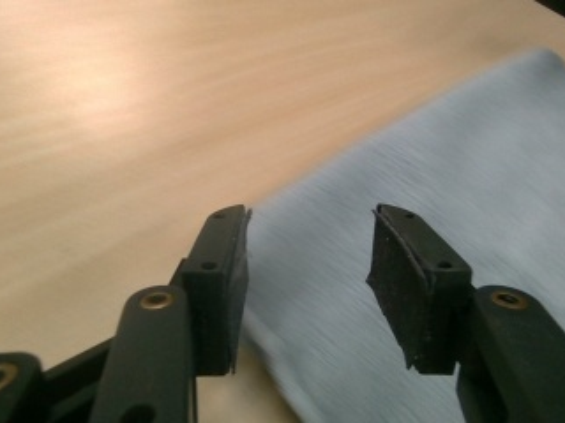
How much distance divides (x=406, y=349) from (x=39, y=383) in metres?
0.068

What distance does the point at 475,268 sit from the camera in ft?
0.630

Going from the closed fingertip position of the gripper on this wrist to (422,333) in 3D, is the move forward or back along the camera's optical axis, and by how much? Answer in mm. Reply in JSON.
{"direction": "back", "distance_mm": 37}

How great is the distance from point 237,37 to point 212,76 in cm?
5.1

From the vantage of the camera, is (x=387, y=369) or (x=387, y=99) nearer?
(x=387, y=369)

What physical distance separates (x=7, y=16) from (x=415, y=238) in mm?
258

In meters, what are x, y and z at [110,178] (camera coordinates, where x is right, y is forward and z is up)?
(-0.078, 0.171, 0.015)

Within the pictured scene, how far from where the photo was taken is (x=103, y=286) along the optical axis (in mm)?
143

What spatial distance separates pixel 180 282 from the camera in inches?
3.05

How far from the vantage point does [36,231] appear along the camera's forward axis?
14.8 centimetres

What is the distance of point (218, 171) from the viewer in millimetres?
190

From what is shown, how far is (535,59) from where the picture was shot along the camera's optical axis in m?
0.320

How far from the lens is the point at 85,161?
0.173 meters

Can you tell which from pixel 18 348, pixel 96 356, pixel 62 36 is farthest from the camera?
pixel 62 36

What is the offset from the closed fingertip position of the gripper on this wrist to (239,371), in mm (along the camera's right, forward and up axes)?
(-23, 26, -51)

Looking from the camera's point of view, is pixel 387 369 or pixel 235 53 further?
pixel 235 53

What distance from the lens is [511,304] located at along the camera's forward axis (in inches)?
2.66

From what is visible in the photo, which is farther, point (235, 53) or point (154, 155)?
point (235, 53)

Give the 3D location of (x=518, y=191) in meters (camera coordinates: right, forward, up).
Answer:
(0.143, 0.235, 0.012)

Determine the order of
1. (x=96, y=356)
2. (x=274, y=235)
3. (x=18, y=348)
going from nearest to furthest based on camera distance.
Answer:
(x=96, y=356) → (x=18, y=348) → (x=274, y=235)

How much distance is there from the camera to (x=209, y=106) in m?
0.216

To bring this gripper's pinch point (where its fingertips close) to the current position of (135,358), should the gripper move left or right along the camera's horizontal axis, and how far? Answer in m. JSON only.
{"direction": "left", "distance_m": 0.029}

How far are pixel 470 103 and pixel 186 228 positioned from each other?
21.6 cm

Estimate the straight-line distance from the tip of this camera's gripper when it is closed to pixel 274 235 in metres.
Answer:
0.058

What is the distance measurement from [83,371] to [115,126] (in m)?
0.153

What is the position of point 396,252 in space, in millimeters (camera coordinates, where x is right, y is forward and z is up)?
(26, 88, -9)

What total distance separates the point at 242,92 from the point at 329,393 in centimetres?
17.2
